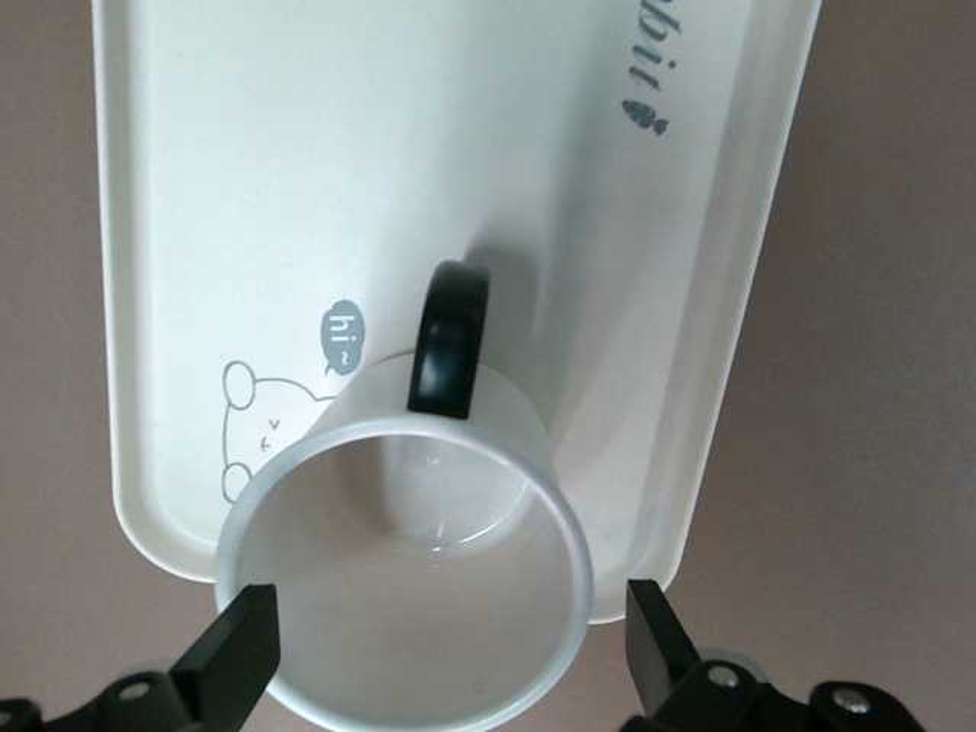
(1) Where in the image do you see the tray, and how far from the camera (in cm)? If something is missing from the image, reply 'none'.
Solution: (275, 183), 20.8 centimeters
(2) Can the camera see the black loop handle right now?
Solution: yep
